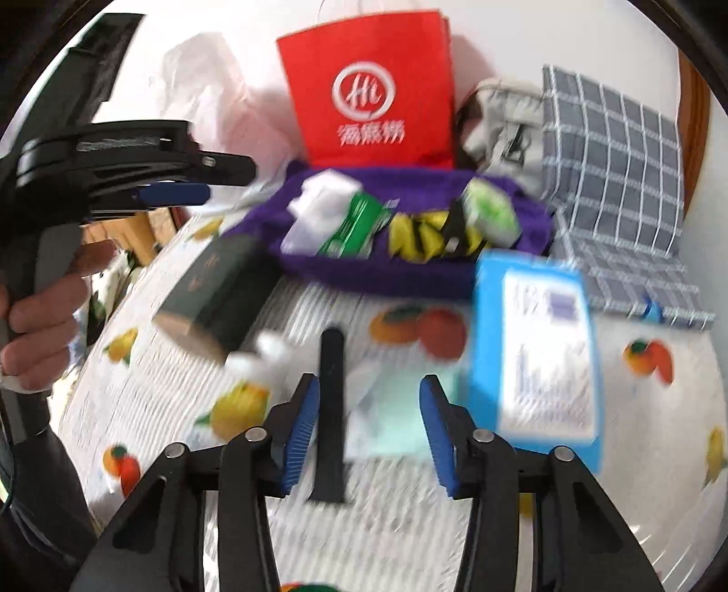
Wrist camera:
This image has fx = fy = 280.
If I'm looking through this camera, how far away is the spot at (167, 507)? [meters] around 0.041m
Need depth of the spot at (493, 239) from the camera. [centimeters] around 25.4cm
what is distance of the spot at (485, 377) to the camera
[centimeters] around 14.3cm
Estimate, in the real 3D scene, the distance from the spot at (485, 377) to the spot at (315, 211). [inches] around 10.9in
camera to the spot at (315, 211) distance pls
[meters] around 0.329m
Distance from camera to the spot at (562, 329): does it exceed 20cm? no
